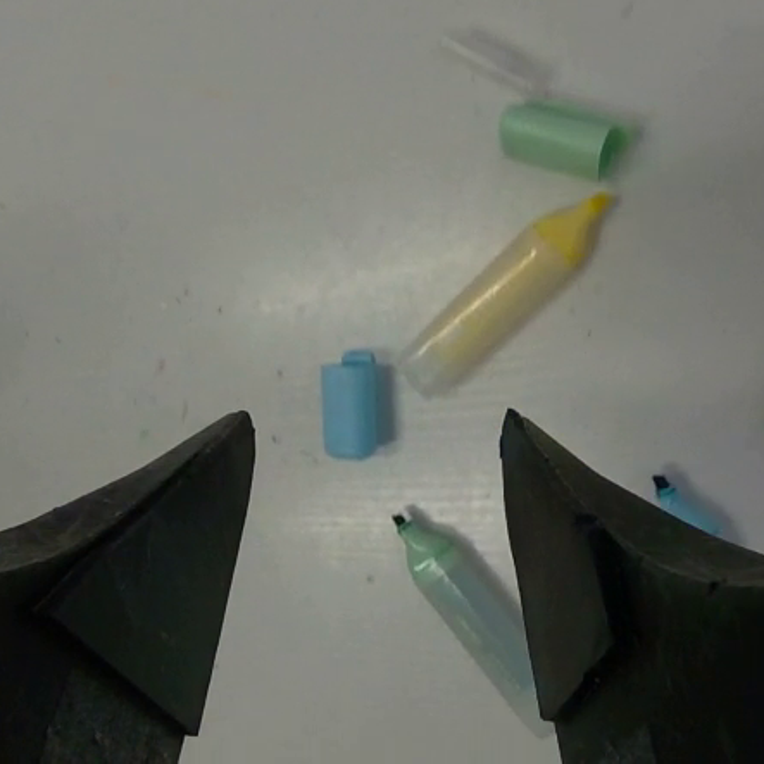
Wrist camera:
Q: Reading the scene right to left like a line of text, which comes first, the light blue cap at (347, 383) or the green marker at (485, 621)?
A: The green marker
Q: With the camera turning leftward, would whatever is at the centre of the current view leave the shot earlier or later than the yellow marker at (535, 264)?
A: Later
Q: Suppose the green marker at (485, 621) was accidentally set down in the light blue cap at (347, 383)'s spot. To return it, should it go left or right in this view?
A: Right
